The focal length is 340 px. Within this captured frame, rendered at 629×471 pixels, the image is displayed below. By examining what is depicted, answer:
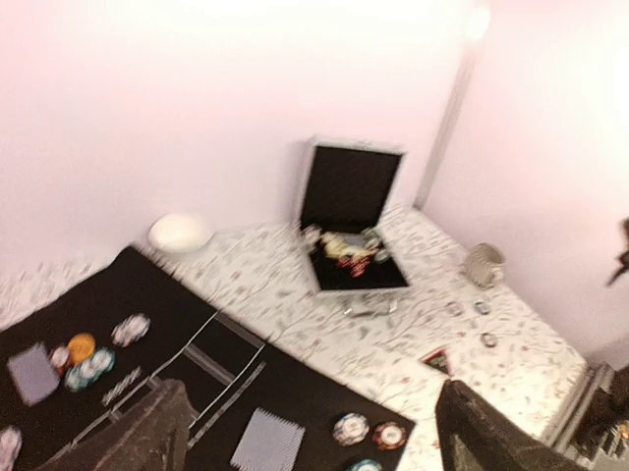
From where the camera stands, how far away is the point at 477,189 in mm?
860

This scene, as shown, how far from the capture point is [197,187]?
2.068 ft

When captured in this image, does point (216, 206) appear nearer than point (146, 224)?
No

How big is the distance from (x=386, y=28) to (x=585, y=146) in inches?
20.68

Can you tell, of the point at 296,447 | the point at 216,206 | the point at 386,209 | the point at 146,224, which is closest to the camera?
the point at 296,447

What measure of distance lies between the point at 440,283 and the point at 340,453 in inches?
18.08

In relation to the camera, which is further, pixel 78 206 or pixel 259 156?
pixel 259 156

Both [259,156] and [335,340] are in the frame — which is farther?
[259,156]

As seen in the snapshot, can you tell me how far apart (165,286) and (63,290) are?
203 mm

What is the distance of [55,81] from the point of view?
14.89 inches

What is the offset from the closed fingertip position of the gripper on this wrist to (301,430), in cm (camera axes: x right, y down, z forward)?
(-1.5, 21.3, 29.9)

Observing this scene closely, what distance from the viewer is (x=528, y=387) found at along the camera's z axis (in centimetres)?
49.7

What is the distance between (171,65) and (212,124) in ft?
0.447

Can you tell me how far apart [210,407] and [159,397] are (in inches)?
15.09

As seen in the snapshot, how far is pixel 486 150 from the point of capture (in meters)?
0.809

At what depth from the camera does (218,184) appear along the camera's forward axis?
65.3cm

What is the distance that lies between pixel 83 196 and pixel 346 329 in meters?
0.529

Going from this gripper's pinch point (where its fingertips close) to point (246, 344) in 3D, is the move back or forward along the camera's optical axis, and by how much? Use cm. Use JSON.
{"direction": "forward", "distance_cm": 39.1}

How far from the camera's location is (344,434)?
0.386 m

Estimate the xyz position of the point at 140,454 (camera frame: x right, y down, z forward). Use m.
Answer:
(-0.041, 0.053, 0.060)

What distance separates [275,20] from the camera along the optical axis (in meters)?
0.512

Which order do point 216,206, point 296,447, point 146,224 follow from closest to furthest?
1. point 296,447
2. point 146,224
3. point 216,206

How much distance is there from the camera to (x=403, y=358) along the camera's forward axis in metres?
0.528

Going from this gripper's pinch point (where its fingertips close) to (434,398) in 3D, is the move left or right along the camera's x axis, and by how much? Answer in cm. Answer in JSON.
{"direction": "right", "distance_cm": 19.7}

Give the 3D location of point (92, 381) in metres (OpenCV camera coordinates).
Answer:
(-0.310, 0.212, 0.373)

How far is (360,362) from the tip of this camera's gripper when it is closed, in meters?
0.453

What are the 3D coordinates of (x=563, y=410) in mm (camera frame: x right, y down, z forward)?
(483, 344, 453)
